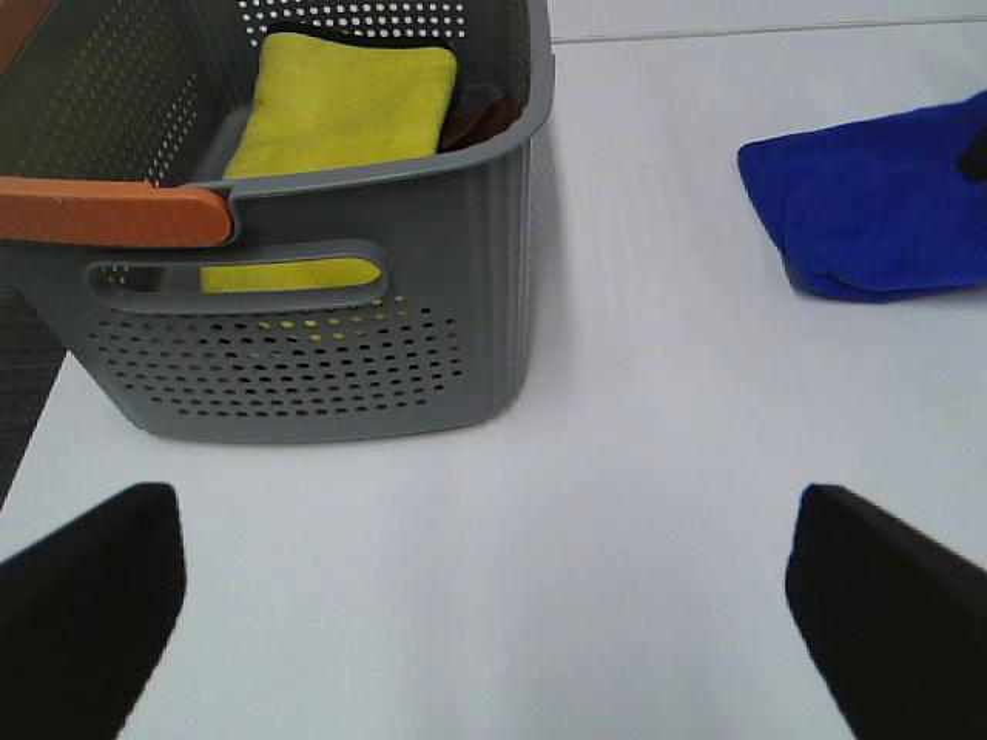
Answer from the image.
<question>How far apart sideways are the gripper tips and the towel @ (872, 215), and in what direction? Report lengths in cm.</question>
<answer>right by 23.8 cm</answer>
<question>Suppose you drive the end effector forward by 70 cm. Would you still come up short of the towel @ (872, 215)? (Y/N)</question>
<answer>N</answer>
